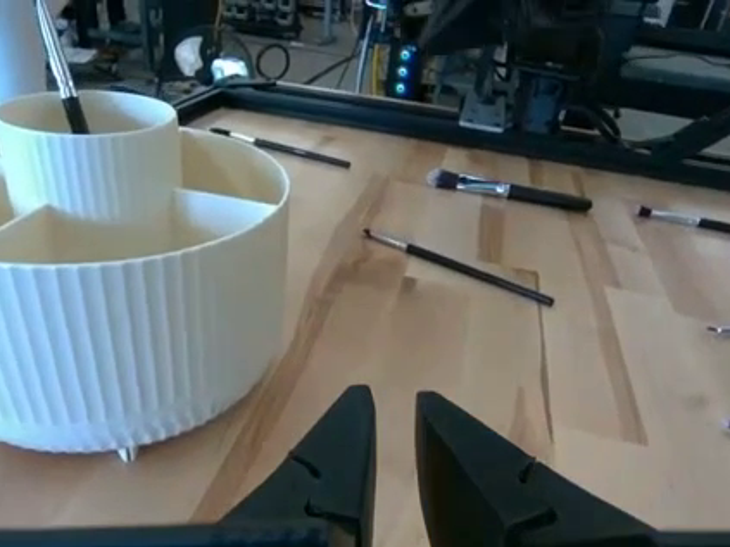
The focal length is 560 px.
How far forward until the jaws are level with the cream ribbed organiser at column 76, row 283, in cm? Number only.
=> 5.8
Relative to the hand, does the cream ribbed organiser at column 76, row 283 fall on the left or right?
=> left
